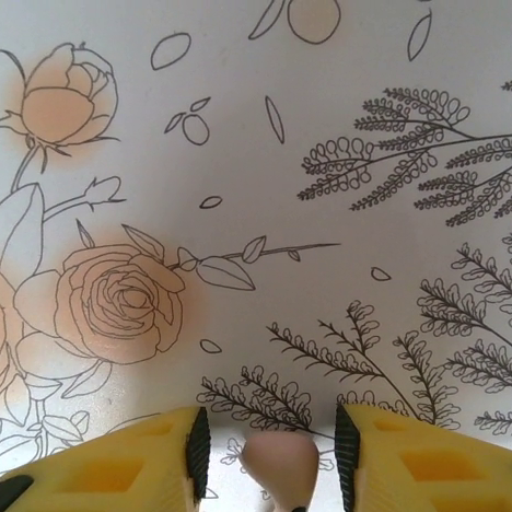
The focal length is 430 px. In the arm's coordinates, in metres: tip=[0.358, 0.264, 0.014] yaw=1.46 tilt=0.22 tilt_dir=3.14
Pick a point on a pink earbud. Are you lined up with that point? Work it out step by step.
Pink earbud: at (281, 462)
Where the gripper would land: (273, 425)
Error right in the image ≈ 0.002 m
Error up in the image ≈ -0.006 m
Image right, in the arm's axes = (cos(yaw), sin(yaw)) = (cos(1.46), sin(1.46)) = (0.111, 0.994)
Image up, in the arm's axes = (-sin(yaw), cos(yaw)) = (-0.994, 0.111)
Move = error right · image right + error up · image up = 0.002 · (0.111, 0.994) + (-0.006) · (-0.994, 0.111) = (0.006, 0.001) m
New position = tip + move = (0.358, 0.264) + (0.006, 0.001) = (0.364, 0.265) m
Length of the move = √(0.006² + 0.001²) = 0.006 m
Lined up (within 0.02 m)? 0.006 < 0.02, so yes
